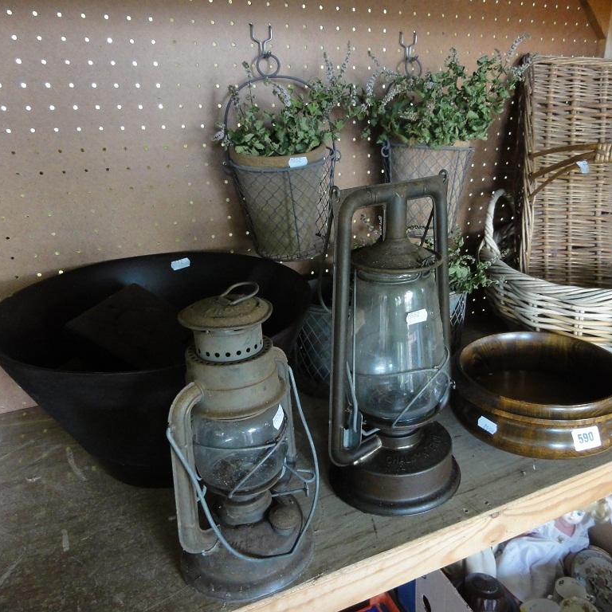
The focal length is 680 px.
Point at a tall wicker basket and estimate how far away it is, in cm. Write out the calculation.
Location: (602, 206)
Edge pixels: (602, 60), (602, 343)
Apparent size = 343 − 60 = 283 px
Actual size ≈ 47.7 cm
Distance = focal length × actual size ÷ apparent size = 680 × 47.7 ÷ 283 = 114.6 cm
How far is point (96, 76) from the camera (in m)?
0.885
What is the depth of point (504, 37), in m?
1.137
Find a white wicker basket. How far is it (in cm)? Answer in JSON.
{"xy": [602, 304], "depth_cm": 96.4}
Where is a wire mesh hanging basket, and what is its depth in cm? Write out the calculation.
Location: (283, 184)
Edge pixels: (250, 25), (298, 258)
Apparent size = √((298 − 250)² + (258 − 25)²) = 238 px
Actual size ≈ 32.3 cm
Distance = focal length × actual size ÷ apparent size = 680 × 32.3 ÷ 238 = 92.3 cm
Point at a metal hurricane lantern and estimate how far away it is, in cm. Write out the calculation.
Location: (392, 359)
Edge pixels: (390, 513), (392, 185)
Apparent size = √((392 − 390)² + (513 − 185)²) = 328 px
Actual size ≈ 36.5 cm
Distance = focal length × actual size ÷ apparent size = 680 × 36.5 ÷ 328 = 75.7 cm
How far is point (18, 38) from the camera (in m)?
0.834
